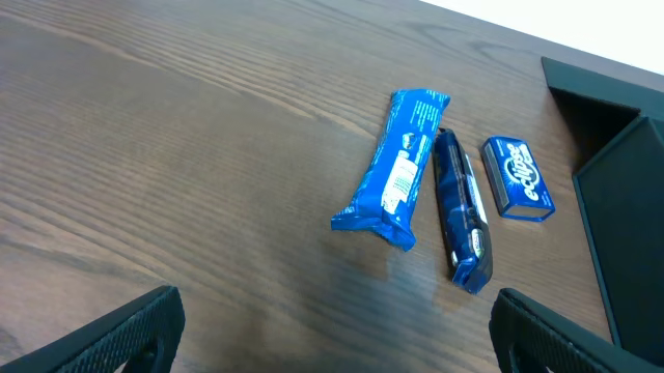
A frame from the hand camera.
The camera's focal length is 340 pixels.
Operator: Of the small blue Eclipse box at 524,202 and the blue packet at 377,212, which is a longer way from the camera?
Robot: the small blue Eclipse box
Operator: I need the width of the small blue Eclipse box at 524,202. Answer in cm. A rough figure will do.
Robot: 4 cm
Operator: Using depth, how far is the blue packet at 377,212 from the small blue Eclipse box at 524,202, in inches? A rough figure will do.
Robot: 5 in
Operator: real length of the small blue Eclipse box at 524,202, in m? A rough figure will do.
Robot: 0.08 m
